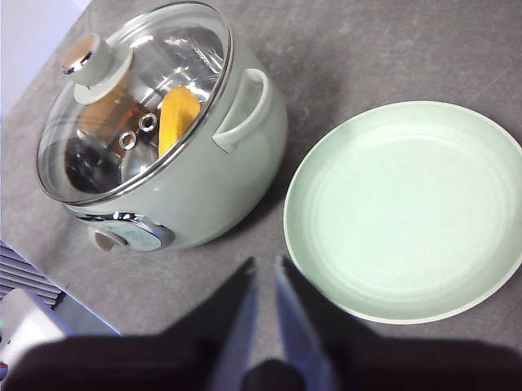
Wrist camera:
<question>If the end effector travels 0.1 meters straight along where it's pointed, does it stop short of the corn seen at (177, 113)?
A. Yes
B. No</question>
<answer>A</answer>
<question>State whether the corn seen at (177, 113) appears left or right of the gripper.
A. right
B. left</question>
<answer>B</answer>
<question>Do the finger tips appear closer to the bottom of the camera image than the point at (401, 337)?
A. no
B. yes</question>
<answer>A</answer>
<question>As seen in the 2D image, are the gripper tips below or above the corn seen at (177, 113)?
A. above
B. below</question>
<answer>B</answer>
